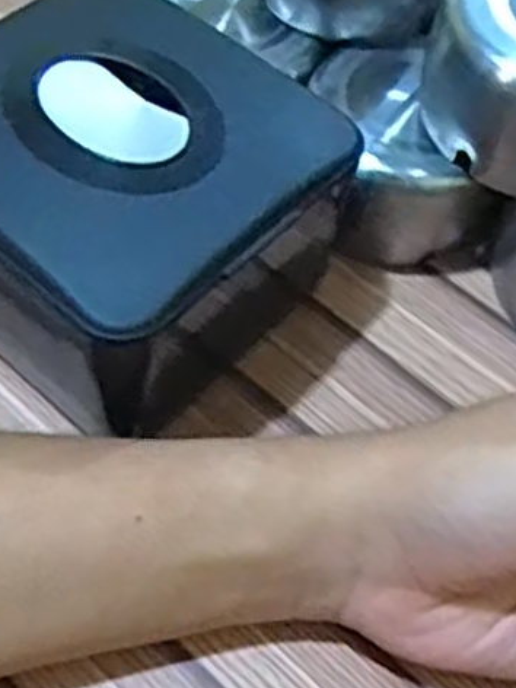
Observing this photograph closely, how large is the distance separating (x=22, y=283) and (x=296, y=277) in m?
0.123

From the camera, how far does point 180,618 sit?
11.95 inches

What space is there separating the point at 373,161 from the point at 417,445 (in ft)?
0.450

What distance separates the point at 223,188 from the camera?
1.030 ft

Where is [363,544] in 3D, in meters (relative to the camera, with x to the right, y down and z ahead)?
(0.029, 0.055, 0.300)

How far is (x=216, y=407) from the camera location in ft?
1.226

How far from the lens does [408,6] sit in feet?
1.331

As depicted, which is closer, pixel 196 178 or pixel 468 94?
pixel 196 178

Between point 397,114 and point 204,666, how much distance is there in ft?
0.674

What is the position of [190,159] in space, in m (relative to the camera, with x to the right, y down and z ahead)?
(-0.021, -0.056, 0.318)

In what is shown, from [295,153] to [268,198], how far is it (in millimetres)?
21

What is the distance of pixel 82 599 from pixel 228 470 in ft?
0.176

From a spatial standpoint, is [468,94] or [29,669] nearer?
[29,669]

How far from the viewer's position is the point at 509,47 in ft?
1.148

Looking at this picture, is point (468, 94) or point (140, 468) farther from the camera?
point (468, 94)

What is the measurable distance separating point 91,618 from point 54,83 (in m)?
0.162

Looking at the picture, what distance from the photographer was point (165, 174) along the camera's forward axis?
315 mm

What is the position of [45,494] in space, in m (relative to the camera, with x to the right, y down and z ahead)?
(-0.059, 0.041, 0.291)

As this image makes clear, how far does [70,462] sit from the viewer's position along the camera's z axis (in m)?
0.299

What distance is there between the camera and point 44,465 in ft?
0.976

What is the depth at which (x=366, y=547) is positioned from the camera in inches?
11.82
